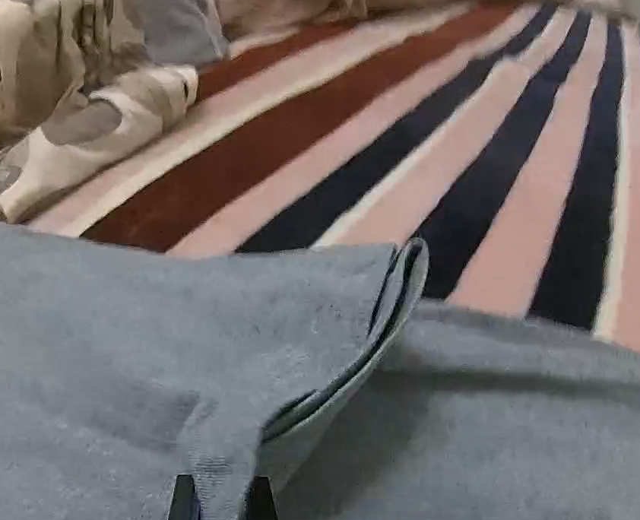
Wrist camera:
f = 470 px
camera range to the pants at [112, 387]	15.0 centimeters.
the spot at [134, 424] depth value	13.8 centimeters.
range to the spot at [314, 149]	31.8 centimeters.
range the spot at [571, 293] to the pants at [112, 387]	20.0 centimeters.
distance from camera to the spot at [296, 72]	46.8 centimeters.
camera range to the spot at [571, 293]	19.6 centimeters.
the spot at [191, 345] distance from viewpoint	16.2 centimeters.
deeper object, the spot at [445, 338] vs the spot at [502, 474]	The spot at [445, 338].
